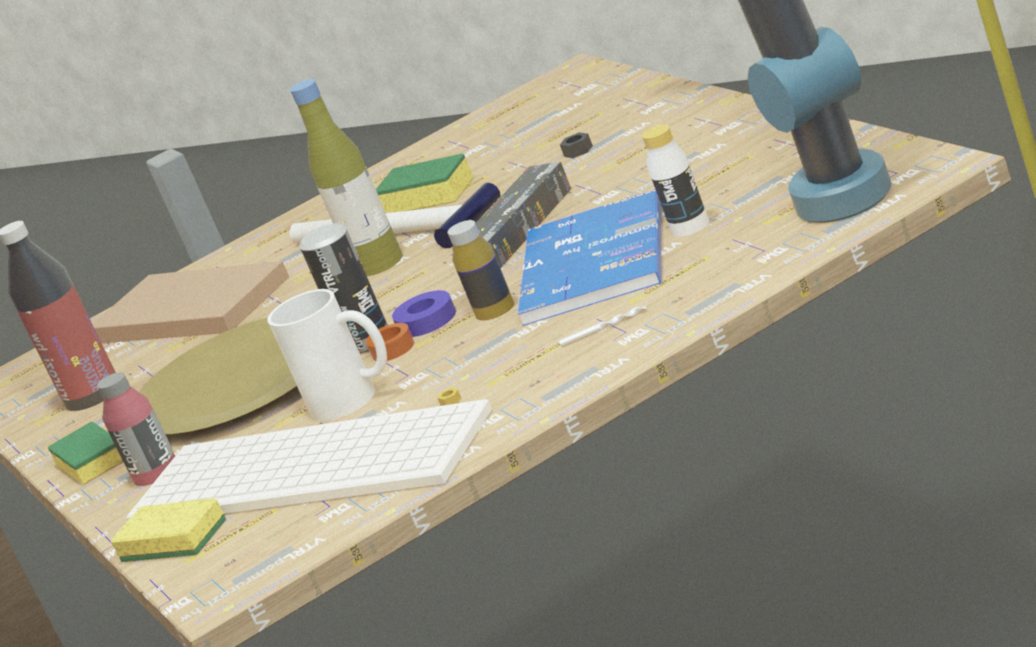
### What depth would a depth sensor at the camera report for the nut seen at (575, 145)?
2.82 meters

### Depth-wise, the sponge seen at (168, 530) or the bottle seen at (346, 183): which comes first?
The sponge

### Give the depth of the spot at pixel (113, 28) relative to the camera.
6.30 meters

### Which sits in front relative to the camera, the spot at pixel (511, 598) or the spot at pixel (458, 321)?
The spot at pixel (458, 321)

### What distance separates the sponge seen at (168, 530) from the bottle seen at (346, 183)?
0.57 meters

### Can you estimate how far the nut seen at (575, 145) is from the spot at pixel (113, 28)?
3.71 meters

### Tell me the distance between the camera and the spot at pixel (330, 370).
2.38 meters

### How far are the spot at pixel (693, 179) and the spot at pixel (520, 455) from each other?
0.43 meters

